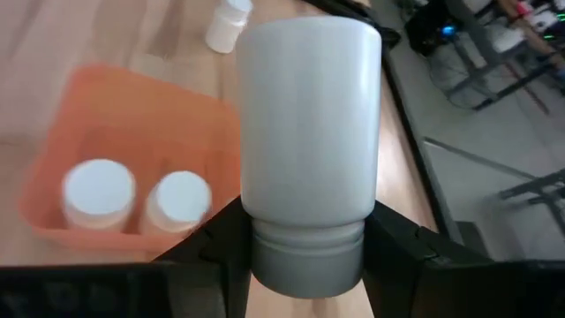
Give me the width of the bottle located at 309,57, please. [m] Around 0.039 meters, I'd say.
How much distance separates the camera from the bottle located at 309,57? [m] It's 0.070 meters away.
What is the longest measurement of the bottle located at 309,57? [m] Around 0.073 meters, longest side.
